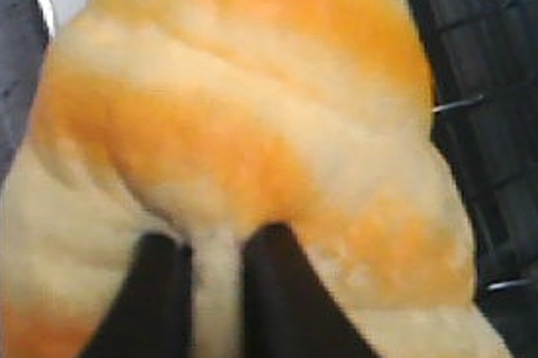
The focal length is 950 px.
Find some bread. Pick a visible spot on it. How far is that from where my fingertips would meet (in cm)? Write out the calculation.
Where the fingertips would meet: pixel (226, 306), depth ≈ 11.7 cm
Bread: pixel (237, 85), depth ≈ 11.3 cm
Ahead = object depth - fingertip depth = 11.3 - 11.7 = -0.4 cm
Right of the fingertips ≈ 0.1 cm
Down from the fingertips ≈ -2.7 cm
Straight-line distance = sqrt(ahead^2 + right^2 + down^2) = sqrt((-0.4)^2 + 0.1^2 + (-2.7)^2) = 2.7 cm
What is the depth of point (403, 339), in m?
0.116
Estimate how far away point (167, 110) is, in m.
0.111
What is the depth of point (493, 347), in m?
0.127
